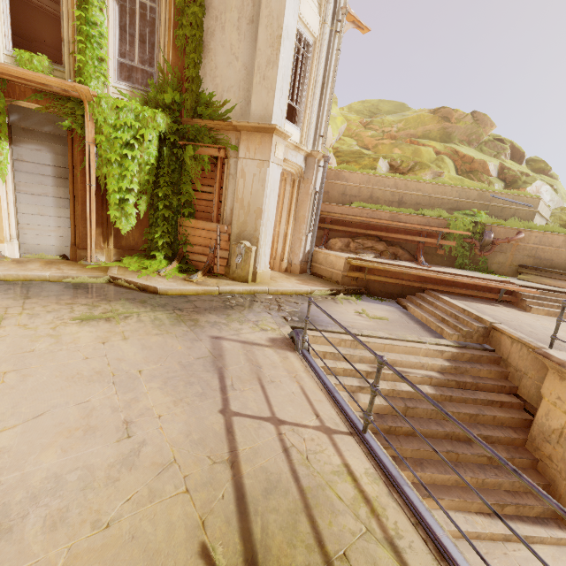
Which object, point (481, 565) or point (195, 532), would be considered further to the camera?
point (481, 565)

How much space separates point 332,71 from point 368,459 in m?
11.5

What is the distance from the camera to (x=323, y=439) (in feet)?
10.4

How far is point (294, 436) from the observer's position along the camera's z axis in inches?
124

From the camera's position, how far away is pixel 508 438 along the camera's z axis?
5203 millimetres

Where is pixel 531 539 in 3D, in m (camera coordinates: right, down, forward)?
(3.75, 3.87, 4.26)

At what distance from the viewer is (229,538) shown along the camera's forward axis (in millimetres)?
2086

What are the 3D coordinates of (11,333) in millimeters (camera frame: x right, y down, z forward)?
(-4197, 785, 4367)

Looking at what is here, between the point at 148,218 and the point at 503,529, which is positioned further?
the point at 148,218

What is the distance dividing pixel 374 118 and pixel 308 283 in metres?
20.1

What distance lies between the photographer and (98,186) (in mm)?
8148

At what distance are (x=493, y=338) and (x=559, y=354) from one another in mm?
1888

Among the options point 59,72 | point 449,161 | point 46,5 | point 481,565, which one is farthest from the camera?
point 449,161

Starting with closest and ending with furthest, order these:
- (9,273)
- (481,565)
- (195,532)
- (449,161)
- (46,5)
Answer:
(195,532) < (481,565) < (9,273) < (46,5) < (449,161)

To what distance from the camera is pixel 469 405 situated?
565cm

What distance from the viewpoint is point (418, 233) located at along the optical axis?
1202cm

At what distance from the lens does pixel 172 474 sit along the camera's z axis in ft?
8.23

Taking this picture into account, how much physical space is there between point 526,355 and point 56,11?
1714 cm

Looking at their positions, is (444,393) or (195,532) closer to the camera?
(195,532)

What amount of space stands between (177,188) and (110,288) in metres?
3.73

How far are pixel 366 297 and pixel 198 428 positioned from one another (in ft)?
26.1

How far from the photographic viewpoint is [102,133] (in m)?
7.69

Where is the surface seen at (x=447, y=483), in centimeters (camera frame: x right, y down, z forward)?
(271, 329, 464)
